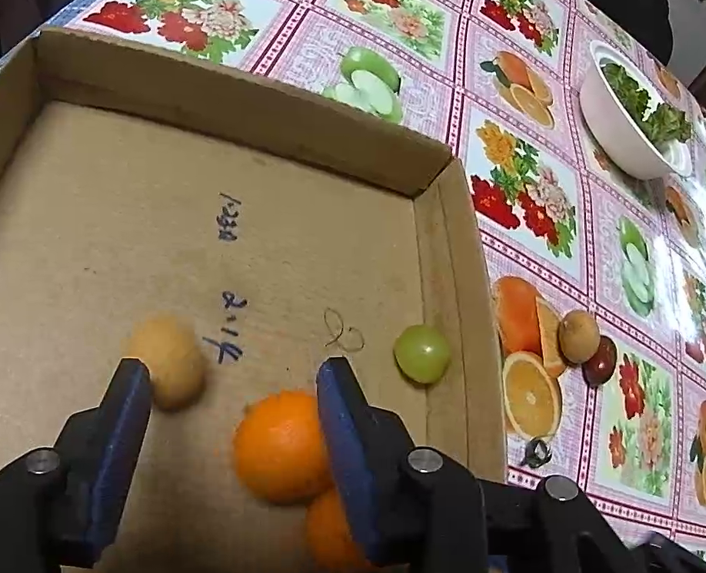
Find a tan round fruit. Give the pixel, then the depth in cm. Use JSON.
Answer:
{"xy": [168, 359], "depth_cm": 13.5}

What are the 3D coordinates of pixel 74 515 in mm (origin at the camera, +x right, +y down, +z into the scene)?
(-43, 39, 61)

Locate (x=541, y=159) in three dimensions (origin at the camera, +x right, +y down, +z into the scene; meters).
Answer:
(0.141, -0.087, 0.319)

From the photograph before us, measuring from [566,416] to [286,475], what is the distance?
0.170 m

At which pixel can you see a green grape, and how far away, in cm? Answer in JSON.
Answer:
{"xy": [422, 352], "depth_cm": 18.5}

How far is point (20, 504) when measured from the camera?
0.185 ft

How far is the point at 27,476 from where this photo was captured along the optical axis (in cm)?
6.2

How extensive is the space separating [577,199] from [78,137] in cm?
32.2

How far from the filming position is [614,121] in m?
0.339

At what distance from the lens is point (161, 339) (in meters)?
0.137

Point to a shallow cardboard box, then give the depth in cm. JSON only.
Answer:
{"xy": [241, 104], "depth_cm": 18.9}

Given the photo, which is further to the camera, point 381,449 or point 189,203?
point 189,203

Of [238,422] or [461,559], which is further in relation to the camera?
[238,422]

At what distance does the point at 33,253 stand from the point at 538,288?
25.3cm

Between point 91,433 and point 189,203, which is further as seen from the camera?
point 189,203

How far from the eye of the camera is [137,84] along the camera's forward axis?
17.4 cm

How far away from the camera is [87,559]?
0.192 feet

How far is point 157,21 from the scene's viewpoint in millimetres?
226

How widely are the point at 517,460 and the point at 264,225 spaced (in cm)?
16.1

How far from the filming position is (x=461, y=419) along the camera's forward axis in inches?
7.03
